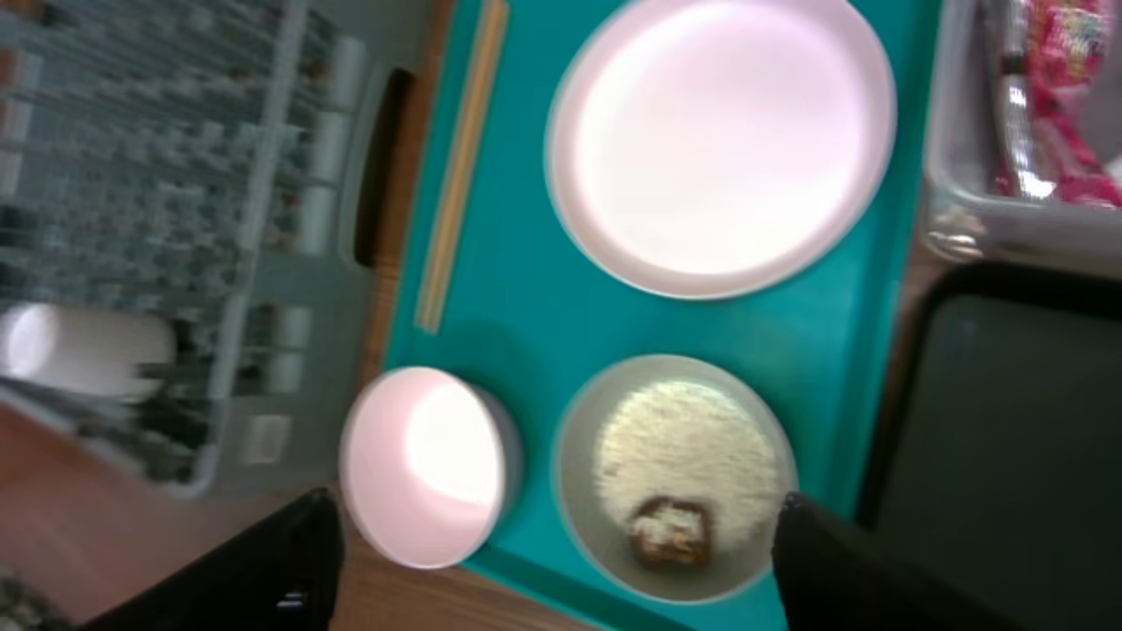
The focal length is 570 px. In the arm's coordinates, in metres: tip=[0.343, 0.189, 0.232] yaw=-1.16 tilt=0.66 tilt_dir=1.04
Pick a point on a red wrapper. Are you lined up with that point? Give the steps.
Red wrapper: at (1061, 55)
Where the gripper would land, going straight down: (734, 414)
Offset right in the image ≈ 0.143 m
Offset up in the image ≈ 0.161 m
Image right, in the arm's axes = (cos(yaw), sin(yaw)) = (cos(-1.16), sin(-1.16)) = (0.399, -0.917)
Image up, in the arm's axes = (-sin(yaw), cos(yaw)) = (0.917, 0.399)
Move = offset right × image right + offset up × image up = 0.143 × (0.399, -0.917) + 0.161 × (0.917, 0.399) = (0.205, -0.067) m
Target = tip + move = (0.343, 0.189) + (0.205, -0.067) = (0.548, 0.122) m
Length of the move = √(0.205² + (-0.067)²) = 0.216 m
Lined up (within 0.02 m)? 0.216 ≥ 0.02, so no
